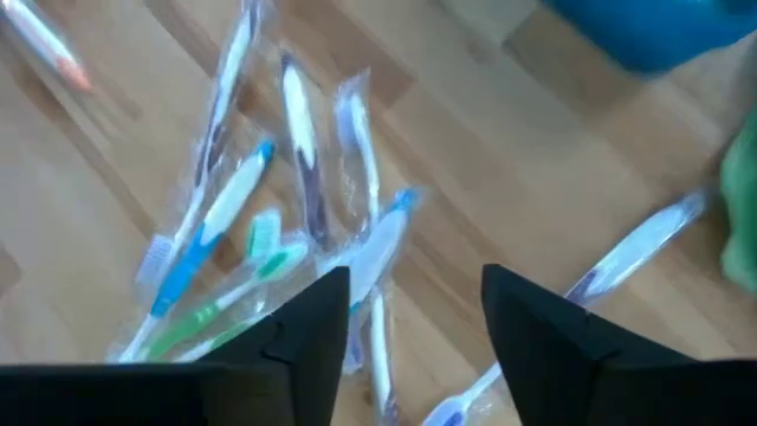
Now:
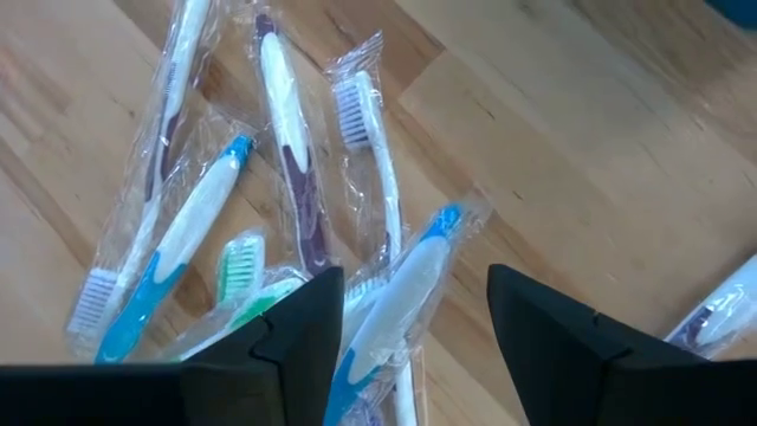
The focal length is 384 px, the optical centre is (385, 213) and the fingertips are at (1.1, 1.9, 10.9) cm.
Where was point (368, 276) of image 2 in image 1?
[352, 242]
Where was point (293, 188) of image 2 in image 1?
[303, 180]
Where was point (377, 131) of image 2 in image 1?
[365, 140]
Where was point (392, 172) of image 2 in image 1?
[374, 170]
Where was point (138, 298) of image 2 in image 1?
[188, 258]
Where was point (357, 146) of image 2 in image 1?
[350, 150]
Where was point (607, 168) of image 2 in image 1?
[530, 168]
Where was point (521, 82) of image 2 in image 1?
[470, 106]
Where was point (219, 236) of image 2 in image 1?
[248, 212]
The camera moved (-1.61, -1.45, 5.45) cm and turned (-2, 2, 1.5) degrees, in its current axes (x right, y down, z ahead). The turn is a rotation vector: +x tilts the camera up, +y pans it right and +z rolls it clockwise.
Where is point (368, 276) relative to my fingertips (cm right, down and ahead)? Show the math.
Match in image 1: (352, 242)
Lens distortion: small
Corrected for the turn = (352, 242) rotated by (2, -2, -1.5) degrees = (339, 230)
Shift in y = 230 - 276 = -46 px
Pixels from centre = 230 - 213 = 17 px
Depth = (focal length · move down - pixels from centre · move ahead) / shift = (384 · (-1.45) - 17 · 5.45) / (-46) = (-556.8 - 92.65) / (-46) = -649.45 / (-46) = 14.1 cm
Right of the camera = (x - centre x) · depth / focal length = (368 - 385) · 14.1 / 384 = -0.6 cm
Down from the camera = (y - centre y) · depth / focal length = (276 - 213) · 14.1 / 384 = 2.3 cm
From the fingertips = (right, down, depth) - fingertips = (-0.6, 2.3, 14.1) - (1.1, 1.9, 10.9) = (-1.7, 0.4, 3.2) cm
Between the fingers? no
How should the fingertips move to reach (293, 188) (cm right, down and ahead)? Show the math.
Match in image 1: (303, 180)
Lens distortion: small
Corrected for the turn = (303, 180) rotated by (2, -2, -1.5) degrees = (288, 168)
Shift in y = 168 - 188 = -20 px
Pixels from centre = 168 - 213 = -45 px
Depth = (focal length · move down - pixels from centre · move ahead) / shift = (384 · (-1.45) - (-45) · 5.45) / (-20) = (-556.8 - (-245.25)) / (-20) = -311.55 / (-20) = 15.6 cm
Right of the camera = (x - centre x) · depth / focal length = (293 - 385) · 15.6 / 384 = -3.7 cm
Down from the camera = (y - centre y) · depth / focal length = (188 - 213) · 15.6 / 384 = -1.0 cm
From the fingertips = (right, down, depth) - fingertips = (-3.7, -1.0, 15.6) - (1.1, 1.9, 10.9) = (-4.8, -2.9, 4.7) cm
Between the fingers? no
